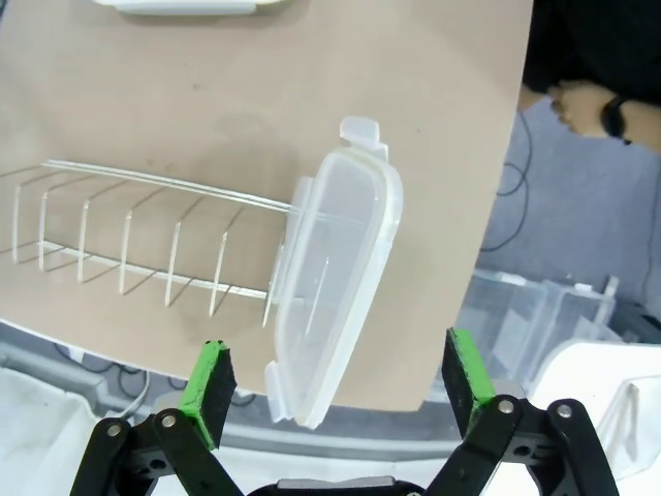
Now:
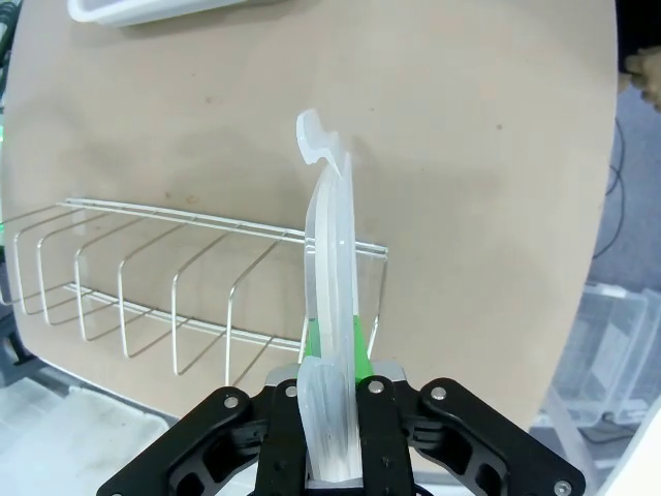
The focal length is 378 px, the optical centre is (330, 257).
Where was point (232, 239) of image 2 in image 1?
[206, 202]
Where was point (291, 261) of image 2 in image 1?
[256, 222]
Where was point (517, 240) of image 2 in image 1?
[428, 214]
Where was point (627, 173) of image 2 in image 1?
[532, 175]
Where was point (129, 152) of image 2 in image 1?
[119, 123]
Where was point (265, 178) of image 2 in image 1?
[238, 154]
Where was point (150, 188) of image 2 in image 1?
[135, 156]
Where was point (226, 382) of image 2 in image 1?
[188, 327]
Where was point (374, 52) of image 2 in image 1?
[334, 65]
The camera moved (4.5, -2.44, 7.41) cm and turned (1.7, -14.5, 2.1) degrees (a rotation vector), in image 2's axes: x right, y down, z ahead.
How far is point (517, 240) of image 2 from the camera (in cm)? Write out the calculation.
Match in image 1: (428, 214)
Lens distortion: too large to triangulate
Estimated depth ≈ 24.8 cm
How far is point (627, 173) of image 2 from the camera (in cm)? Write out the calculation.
Match in image 1: (532, 175)
Lens distortion: too large to triangulate
Estimated depth ≈ 94.3 cm
